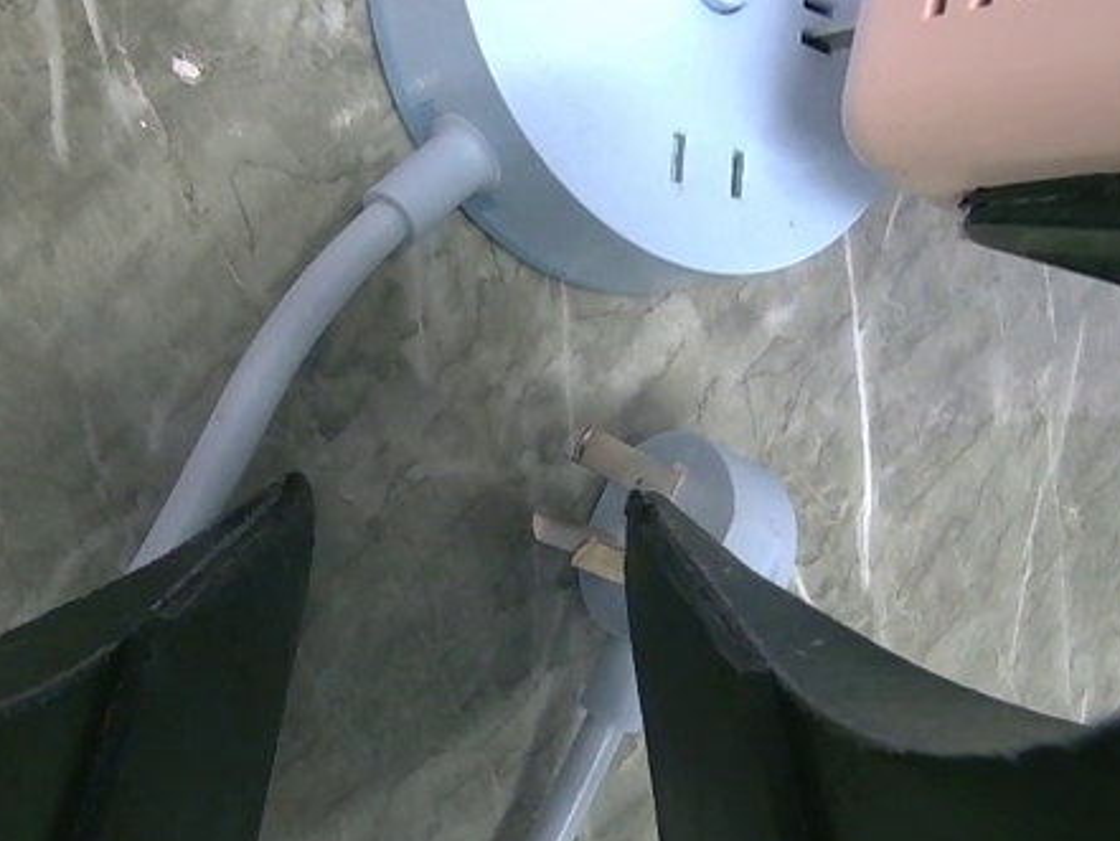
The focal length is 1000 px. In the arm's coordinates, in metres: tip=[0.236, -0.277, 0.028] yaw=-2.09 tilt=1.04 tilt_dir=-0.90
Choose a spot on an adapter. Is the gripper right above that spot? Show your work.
Adapter: at (1090, 3)
Spot straight below the gripper: (410, 501)
Error right in the picture ≈ 0.044 m
Error up in the picture ≈ 0.061 m
Picture right, in the arm's axes = (cos(yaw), sin(yaw)) = (cos(-2.09), sin(-2.09)) = (-0.496, -0.868)
Picture up, in the arm's axes = (-sin(yaw), cos(yaw)) = (0.868, -0.496)
Move = error right × picture right + error up × picture up = 0.044 × (-0.496, -0.868) + 0.061 × (0.868, -0.496) = (0.031, -0.068) m
Target = tip + move = (0.236, -0.277) + (0.031, -0.068) = (0.267, -0.345) m
Distance to move = √(0.031² + (-0.068)²) = 0.075 m
Lined up (within 0.02 m)? 0.075 ≥ 0.02, so no
